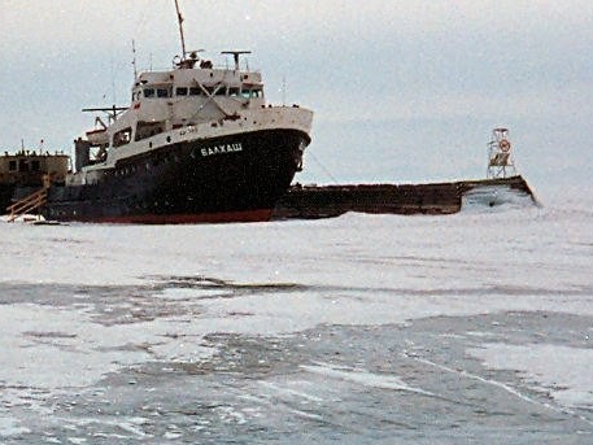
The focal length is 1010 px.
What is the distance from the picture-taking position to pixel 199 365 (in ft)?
26.1

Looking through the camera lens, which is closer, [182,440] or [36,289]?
[182,440]

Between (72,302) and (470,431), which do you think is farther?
(72,302)

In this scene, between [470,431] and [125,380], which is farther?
[125,380]

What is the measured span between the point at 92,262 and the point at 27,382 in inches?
478

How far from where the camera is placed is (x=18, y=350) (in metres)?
8.35

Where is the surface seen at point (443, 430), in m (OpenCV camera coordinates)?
(0.81, 1.18, 5.98)

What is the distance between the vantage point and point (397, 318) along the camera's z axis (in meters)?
10.9

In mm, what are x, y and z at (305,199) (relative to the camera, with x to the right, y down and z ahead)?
(413, -1273, 55758)

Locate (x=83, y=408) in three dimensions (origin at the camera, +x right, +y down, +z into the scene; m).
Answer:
(-1.34, 1.18, 6.28)

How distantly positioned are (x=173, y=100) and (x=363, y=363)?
120 feet

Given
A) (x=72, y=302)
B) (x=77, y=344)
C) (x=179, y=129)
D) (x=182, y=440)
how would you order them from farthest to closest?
(x=179, y=129) > (x=72, y=302) > (x=77, y=344) > (x=182, y=440)

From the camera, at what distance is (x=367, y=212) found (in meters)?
56.4

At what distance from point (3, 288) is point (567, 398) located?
8888 millimetres

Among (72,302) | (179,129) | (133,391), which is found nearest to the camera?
(133,391)

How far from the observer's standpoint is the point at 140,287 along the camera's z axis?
46.5ft

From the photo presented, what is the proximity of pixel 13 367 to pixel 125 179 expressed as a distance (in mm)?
36143

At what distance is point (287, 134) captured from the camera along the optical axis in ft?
132

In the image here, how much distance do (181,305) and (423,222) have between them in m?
29.9

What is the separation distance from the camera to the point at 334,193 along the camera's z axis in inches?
2231

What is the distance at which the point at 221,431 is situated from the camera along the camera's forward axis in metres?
5.78

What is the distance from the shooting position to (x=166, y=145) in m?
39.6

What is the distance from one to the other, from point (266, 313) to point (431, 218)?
3516 cm
